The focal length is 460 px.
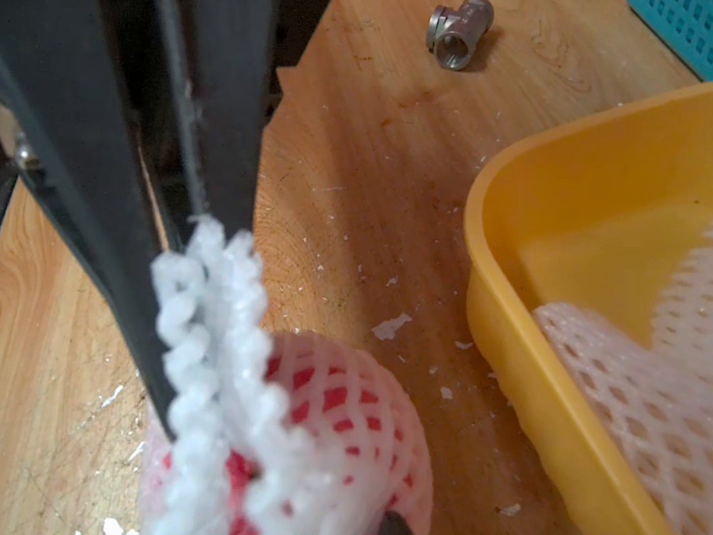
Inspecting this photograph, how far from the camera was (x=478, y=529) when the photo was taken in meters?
0.18

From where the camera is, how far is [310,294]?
235 mm

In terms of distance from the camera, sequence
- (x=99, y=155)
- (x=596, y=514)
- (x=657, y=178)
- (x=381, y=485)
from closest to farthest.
(x=99, y=155), (x=381, y=485), (x=596, y=514), (x=657, y=178)

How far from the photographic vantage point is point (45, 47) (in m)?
0.07

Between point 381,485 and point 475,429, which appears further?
point 475,429

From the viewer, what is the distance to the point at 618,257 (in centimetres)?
24.3

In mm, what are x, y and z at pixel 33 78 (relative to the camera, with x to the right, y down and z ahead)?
(-50, -28, 64)

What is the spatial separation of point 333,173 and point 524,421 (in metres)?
0.17

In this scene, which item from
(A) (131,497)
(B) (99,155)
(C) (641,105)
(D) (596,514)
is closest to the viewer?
(B) (99,155)

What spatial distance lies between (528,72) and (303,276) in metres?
0.21

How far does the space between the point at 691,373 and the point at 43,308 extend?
288mm

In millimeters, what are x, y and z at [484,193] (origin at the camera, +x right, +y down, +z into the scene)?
(46, -26, 183)

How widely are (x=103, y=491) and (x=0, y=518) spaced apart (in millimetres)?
46

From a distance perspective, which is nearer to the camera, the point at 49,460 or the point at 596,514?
the point at 596,514

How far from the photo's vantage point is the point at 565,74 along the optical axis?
33.3 cm

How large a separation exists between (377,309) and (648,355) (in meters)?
0.11

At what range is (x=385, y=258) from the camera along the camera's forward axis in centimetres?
24.8

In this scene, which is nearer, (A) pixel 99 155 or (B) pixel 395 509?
(A) pixel 99 155

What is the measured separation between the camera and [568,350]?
0.17m

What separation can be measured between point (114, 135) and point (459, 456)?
0.17 metres

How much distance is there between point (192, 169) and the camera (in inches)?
3.26

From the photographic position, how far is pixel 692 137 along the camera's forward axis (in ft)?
0.74

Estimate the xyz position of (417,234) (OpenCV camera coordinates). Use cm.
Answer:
(3.0, -1.7, 25.7)
